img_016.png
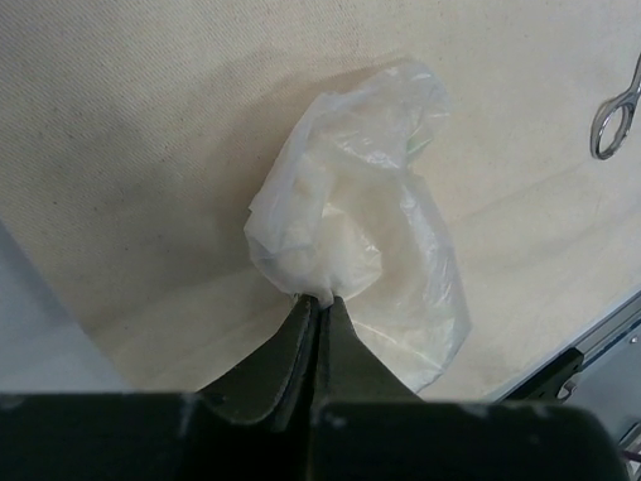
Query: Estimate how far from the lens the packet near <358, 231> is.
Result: 6.0 inches
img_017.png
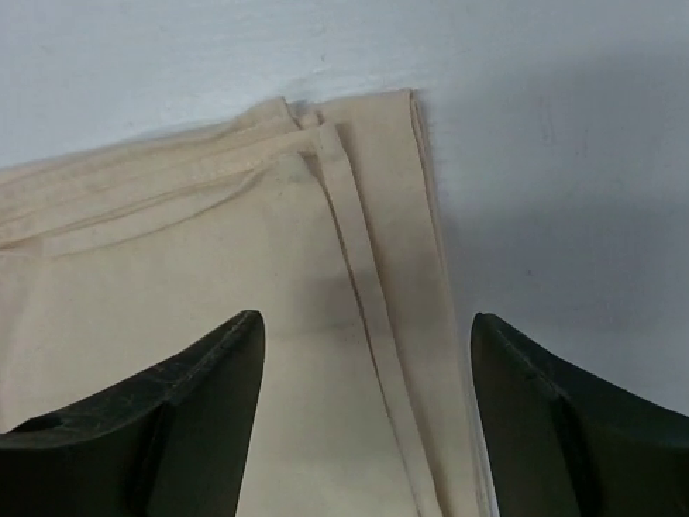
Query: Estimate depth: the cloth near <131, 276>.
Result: 8.0 inches
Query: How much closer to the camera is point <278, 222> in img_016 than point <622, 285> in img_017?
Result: 1.4 inches
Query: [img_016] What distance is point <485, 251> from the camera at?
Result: 9.0 inches
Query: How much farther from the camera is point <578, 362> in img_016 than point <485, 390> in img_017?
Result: 10.1 inches
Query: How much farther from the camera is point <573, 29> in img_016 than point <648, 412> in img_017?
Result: 4.1 inches
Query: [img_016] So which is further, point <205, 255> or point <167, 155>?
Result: Point <205, 255>
